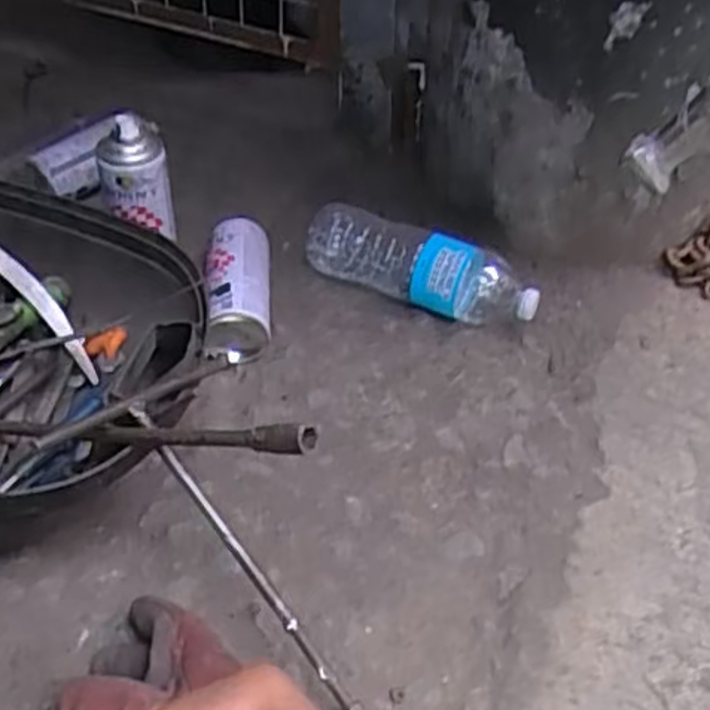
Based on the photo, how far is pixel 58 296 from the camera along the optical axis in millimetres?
891

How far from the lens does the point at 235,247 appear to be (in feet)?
3.129

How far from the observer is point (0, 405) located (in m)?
0.787

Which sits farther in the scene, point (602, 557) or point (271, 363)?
point (271, 363)

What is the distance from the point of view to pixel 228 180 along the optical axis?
122.1 cm

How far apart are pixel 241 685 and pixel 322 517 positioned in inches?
21.28

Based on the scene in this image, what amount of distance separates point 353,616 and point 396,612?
0.034 meters

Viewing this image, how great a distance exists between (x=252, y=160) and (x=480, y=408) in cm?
57.9

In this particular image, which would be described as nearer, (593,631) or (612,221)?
(593,631)

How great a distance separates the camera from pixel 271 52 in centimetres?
125.8

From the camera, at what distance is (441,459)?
32.25 inches

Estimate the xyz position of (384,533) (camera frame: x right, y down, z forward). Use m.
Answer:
(0.025, 0.152, 0.757)

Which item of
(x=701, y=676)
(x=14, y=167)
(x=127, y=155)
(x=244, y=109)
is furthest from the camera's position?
(x=244, y=109)

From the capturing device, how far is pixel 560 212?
975mm

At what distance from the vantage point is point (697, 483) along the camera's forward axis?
0.792 m

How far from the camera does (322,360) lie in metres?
0.913

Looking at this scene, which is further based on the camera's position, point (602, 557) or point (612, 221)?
point (612, 221)

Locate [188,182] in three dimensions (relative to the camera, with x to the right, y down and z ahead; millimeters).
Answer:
(-221, -229, 1213)

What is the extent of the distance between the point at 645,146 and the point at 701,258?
1.300 feet

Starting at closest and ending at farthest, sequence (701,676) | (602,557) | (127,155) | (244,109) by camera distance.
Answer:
1. (701,676)
2. (602,557)
3. (127,155)
4. (244,109)

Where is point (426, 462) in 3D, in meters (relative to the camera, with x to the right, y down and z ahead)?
(0.065, 0.098, 0.814)

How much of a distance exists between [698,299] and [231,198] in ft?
2.020

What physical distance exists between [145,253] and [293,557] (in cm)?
31.9
